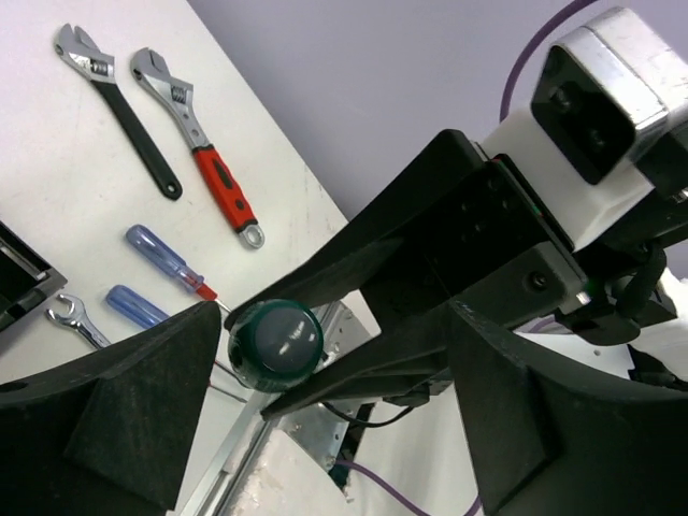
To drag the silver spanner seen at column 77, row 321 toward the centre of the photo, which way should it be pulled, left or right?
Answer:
right
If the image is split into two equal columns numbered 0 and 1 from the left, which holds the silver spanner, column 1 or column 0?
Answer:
column 0
